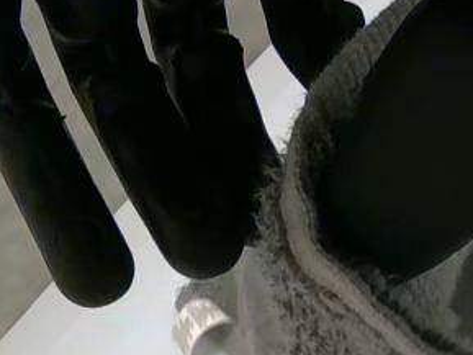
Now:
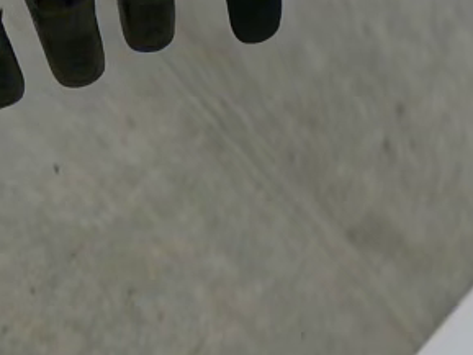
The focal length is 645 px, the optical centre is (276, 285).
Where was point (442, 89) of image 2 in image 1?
out of view
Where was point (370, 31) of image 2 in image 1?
out of view
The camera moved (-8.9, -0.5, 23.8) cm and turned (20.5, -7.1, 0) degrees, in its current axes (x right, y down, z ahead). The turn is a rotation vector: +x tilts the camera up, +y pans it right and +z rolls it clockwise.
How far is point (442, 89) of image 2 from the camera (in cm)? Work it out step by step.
Same point in image 1: out of view, so can't triangulate
Estimated depth ~ 61.7 cm
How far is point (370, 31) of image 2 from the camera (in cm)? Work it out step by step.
Same point in image 1: out of view, so can't triangulate
Estimated depth ~ 59.5 cm
